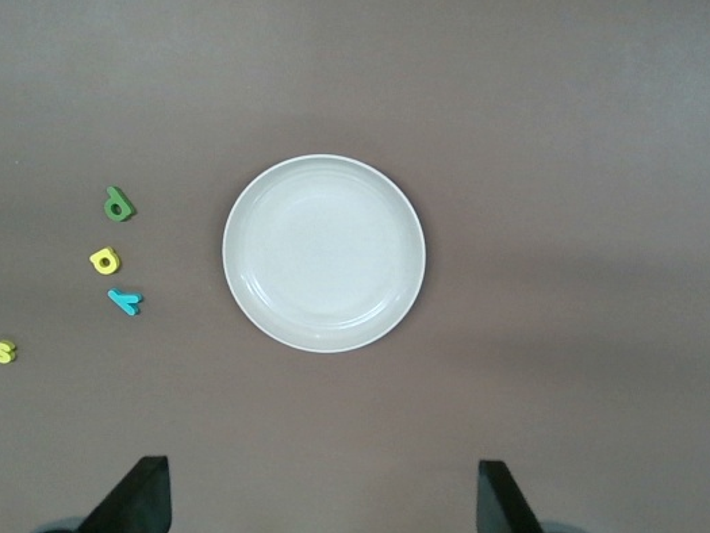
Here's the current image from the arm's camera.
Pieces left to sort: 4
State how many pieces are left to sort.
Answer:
4 pieces
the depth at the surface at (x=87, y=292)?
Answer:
56.5 cm
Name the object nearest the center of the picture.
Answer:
A white plate
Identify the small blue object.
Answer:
It is a blue toy letter that looks like a Y.
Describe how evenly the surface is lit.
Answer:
Fairly even, with soft shadows
